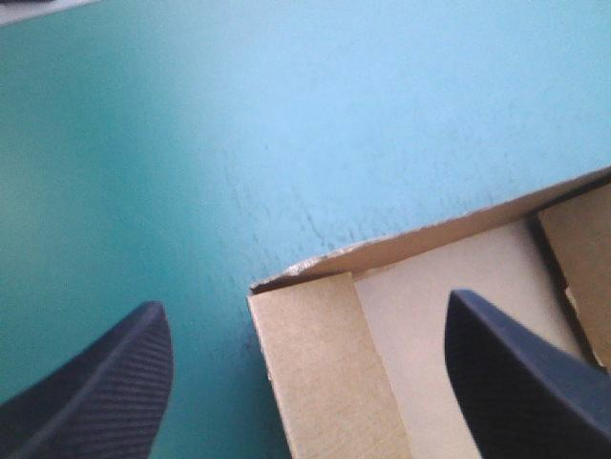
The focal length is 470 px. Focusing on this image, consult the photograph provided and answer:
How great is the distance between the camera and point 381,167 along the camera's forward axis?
1.293ft

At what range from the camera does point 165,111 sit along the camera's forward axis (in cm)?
39.7

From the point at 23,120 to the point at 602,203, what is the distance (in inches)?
17.28

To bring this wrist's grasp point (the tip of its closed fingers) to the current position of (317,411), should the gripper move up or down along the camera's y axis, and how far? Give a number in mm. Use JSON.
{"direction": "down", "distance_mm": 86}

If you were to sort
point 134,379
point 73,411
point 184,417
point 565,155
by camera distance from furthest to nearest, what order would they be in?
point 565,155 → point 184,417 → point 134,379 → point 73,411

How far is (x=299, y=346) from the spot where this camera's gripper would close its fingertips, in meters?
0.169

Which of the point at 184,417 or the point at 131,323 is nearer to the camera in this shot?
the point at 131,323

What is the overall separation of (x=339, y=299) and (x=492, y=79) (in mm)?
242

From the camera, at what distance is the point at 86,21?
1.349 ft

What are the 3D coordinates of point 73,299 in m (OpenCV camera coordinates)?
(-0.173, 0.071, 0.362)

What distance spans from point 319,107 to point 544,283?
0.754ft

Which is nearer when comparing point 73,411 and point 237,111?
point 73,411

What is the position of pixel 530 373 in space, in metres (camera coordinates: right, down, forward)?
(0.038, 0.028, 0.080)

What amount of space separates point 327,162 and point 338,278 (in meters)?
0.105

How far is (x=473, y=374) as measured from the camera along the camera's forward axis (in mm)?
103

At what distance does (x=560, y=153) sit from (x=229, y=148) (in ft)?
0.916

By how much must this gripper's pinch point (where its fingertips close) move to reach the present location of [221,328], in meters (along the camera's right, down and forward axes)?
(-0.062, 0.061, 0.239)

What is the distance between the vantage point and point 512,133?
40.6cm

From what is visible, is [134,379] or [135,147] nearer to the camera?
[134,379]

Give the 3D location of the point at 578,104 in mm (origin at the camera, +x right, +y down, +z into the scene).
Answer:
(240, -88, 415)

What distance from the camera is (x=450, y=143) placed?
40.1 centimetres

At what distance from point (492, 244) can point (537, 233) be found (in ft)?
0.125

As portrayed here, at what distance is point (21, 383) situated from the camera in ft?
1.130

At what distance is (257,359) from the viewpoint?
35.5 cm

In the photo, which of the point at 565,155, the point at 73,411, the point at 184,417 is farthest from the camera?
the point at 565,155

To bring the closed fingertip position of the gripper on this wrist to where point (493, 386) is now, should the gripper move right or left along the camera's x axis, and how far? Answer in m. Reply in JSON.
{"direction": "right", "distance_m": 0.036}

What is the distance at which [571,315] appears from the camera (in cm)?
37.0
